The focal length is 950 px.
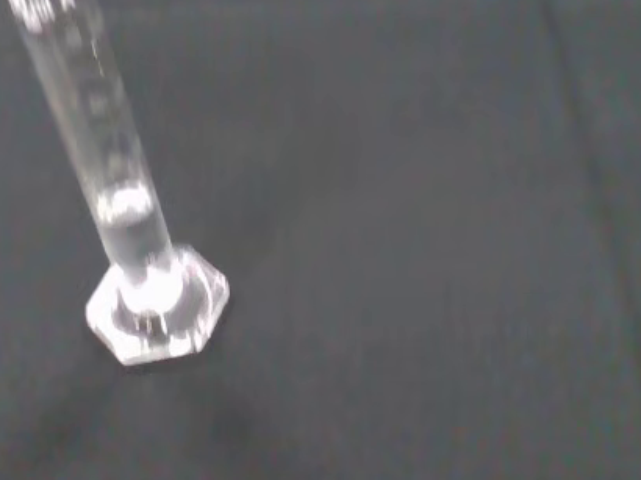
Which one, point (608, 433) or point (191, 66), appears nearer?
point (608, 433)

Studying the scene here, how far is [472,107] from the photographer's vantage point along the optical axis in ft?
1.614

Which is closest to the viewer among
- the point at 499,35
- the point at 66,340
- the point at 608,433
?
the point at 608,433

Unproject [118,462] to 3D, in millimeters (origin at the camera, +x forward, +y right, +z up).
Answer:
(370, -78, -86)

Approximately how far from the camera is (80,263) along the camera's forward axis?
440 millimetres

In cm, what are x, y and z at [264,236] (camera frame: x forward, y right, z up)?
(44.2, -2.6, 0.1)

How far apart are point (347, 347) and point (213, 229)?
3.71 inches

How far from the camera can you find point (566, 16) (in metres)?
0.537

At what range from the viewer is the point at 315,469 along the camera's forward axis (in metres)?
0.362

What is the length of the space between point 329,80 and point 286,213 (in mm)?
101

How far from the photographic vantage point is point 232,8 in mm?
569

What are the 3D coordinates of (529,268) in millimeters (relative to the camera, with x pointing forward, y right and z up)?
(418, 90, -12)

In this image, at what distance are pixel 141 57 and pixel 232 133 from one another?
9.2 cm

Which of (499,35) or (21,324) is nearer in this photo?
(21,324)

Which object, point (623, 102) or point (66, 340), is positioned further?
point (623, 102)

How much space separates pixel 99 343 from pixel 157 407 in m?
0.044

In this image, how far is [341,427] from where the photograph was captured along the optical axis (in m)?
0.372

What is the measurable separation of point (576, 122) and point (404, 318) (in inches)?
5.84

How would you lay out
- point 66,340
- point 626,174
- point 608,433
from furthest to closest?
point 626,174, point 66,340, point 608,433

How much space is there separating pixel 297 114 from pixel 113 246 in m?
0.160

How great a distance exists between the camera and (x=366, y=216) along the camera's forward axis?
446 millimetres

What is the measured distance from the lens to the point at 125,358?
0.397 meters

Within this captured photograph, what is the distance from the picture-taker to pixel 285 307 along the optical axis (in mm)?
414
